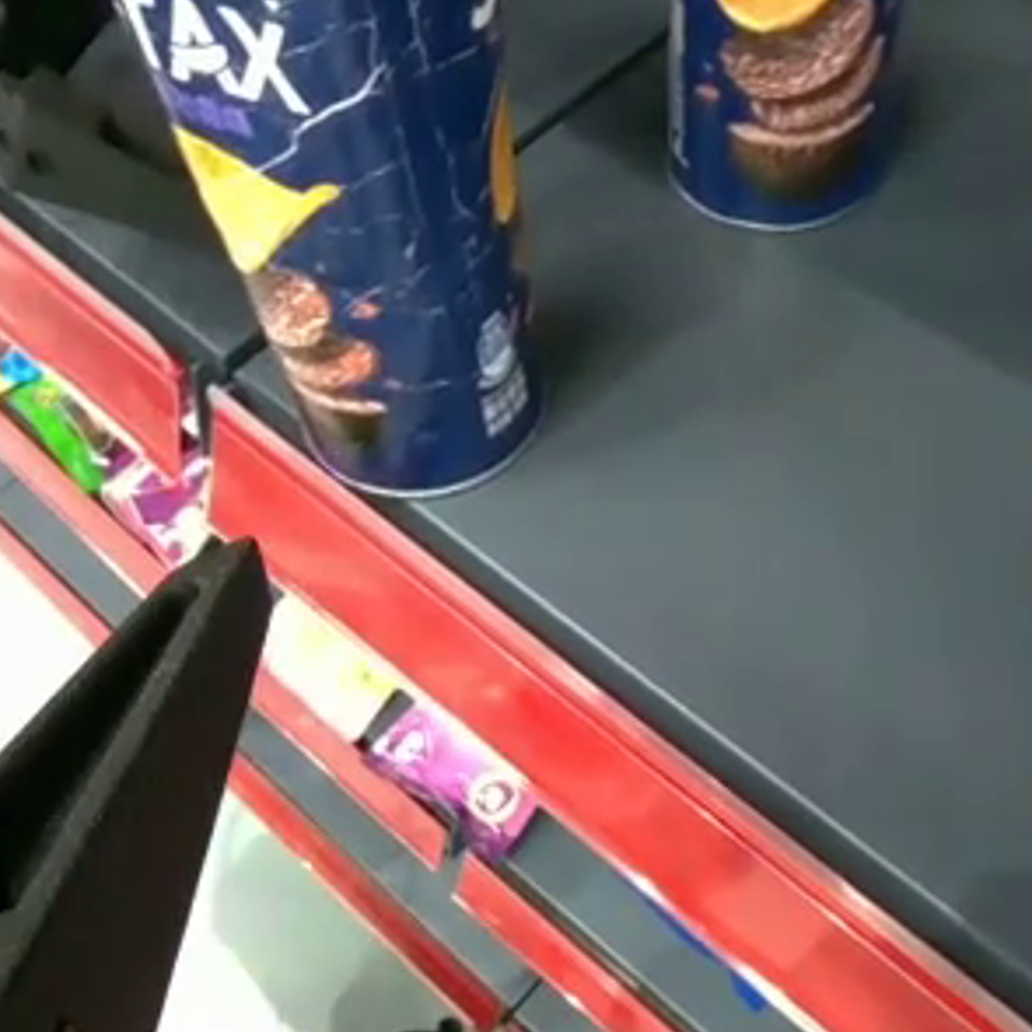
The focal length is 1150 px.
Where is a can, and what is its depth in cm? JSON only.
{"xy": [778, 54], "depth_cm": 28.8}
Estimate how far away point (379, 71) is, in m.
0.193
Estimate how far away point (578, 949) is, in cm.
65.4
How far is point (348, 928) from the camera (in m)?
1.143
